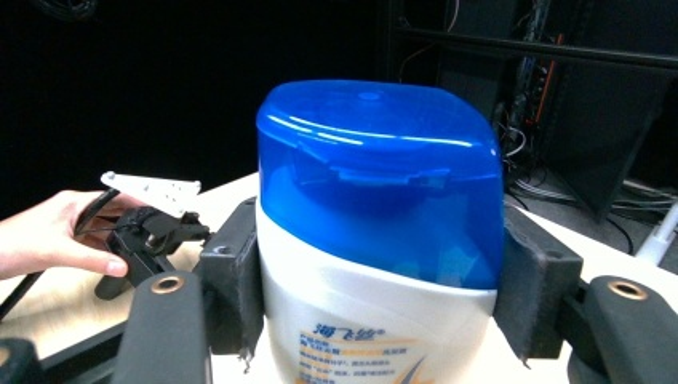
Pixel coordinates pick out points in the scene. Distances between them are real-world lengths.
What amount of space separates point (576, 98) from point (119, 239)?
171.5cm

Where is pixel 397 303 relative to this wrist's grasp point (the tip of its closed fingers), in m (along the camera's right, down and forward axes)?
(0.003, 0.015, -0.044)

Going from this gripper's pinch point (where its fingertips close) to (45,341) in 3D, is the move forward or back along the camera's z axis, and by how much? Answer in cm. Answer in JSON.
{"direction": "forward", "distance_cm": 23.6}

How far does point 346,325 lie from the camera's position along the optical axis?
0.071 meters

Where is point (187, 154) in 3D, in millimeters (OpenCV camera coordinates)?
(-417, -103, 961)

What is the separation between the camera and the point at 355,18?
3.909 feet

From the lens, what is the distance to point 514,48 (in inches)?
39.88

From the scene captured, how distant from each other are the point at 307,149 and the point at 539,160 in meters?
1.927

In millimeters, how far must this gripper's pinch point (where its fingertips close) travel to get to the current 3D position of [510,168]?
1683

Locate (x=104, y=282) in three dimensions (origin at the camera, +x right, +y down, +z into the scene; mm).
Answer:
(-256, 99, 378)

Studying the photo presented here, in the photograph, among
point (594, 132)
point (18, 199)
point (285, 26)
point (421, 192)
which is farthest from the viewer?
point (594, 132)

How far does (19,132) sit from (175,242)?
0.593 m

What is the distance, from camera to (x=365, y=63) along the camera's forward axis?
1.313 metres

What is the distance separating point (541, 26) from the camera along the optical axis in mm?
1417

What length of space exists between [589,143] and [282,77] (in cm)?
120.9

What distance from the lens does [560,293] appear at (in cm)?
7.0

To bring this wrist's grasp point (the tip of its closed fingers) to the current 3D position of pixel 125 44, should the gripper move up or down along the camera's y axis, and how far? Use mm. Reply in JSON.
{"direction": "up", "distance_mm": 333}

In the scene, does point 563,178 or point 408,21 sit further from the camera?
point 563,178

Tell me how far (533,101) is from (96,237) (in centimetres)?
180.2

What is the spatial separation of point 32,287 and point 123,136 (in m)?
0.512

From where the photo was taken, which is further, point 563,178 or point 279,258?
point 563,178

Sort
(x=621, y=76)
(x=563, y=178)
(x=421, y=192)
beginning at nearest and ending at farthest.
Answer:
(x=421, y=192) < (x=621, y=76) < (x=563, y=178)

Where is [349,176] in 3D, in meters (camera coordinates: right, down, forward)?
(0.002, -0.003, 0.061)

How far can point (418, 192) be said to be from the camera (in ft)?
0.202

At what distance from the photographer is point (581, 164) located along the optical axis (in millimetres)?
1403

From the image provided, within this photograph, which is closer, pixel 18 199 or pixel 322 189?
pixel 322 189

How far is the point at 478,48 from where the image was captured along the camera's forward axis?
1.098 meters
